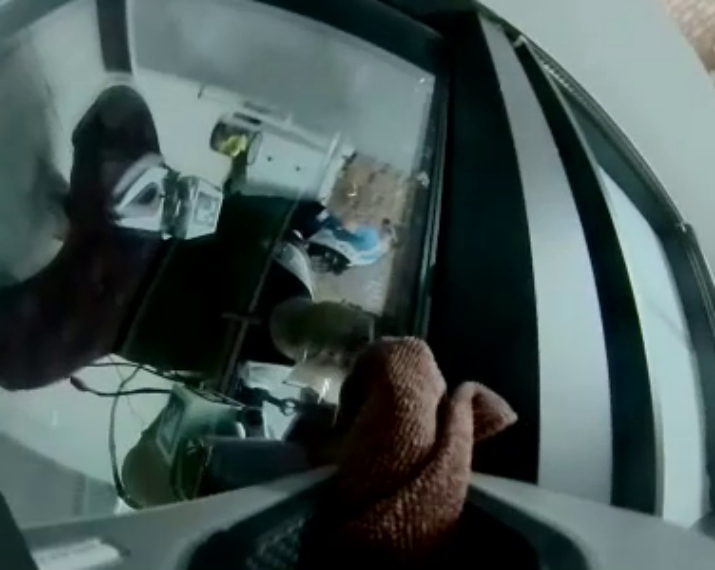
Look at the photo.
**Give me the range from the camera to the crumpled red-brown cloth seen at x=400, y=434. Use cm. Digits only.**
6

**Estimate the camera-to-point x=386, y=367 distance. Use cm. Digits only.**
7

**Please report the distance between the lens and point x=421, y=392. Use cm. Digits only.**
7

